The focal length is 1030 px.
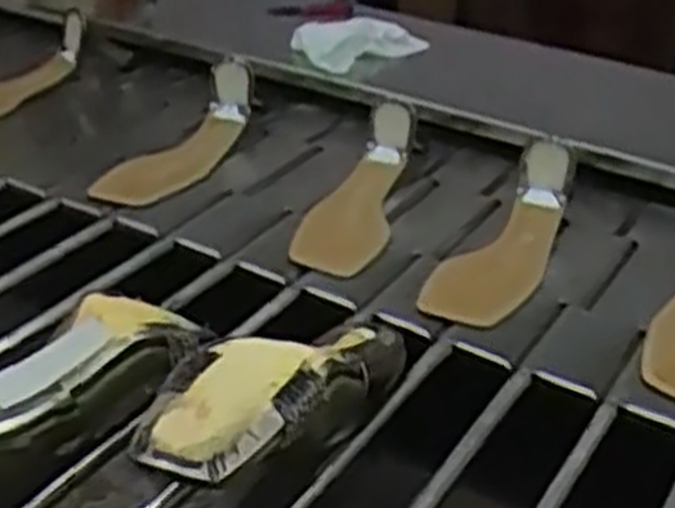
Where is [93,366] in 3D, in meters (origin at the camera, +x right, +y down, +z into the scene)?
(-0.146, 0.067, 0.615)

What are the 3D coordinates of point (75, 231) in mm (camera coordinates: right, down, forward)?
(-216, -18, 850)

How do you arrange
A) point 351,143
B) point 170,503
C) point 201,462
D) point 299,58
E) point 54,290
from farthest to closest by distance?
point 299,58
point 351,143
point 54,290
point 170,503
point 201,462

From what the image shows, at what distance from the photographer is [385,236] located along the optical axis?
0.859 metres

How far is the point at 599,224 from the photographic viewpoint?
89.1cm

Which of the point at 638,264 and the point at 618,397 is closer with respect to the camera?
the point at 618,397

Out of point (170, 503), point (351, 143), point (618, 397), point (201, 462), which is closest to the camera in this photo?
point (201, 462)

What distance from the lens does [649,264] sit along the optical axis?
0.852m

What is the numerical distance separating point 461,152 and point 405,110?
0.260 ft

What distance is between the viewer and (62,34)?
120.0 centimetres

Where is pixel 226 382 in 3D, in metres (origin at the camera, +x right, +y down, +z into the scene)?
(-0.062, 0.071, 0.572)

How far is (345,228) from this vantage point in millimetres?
857

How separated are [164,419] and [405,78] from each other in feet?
2.204

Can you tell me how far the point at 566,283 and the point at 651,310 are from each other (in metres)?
0.069

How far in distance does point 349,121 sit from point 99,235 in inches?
11.18

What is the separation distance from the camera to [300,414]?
1.820ft

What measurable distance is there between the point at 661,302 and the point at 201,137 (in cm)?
47.2

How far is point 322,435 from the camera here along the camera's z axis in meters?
0.626

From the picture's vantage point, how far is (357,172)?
92.4cm

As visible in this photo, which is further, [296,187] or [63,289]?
[296,187]

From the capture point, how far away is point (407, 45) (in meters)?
1.128

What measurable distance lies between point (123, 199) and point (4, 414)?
34.5cm

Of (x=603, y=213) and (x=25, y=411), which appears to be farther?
(x=603, y=213)
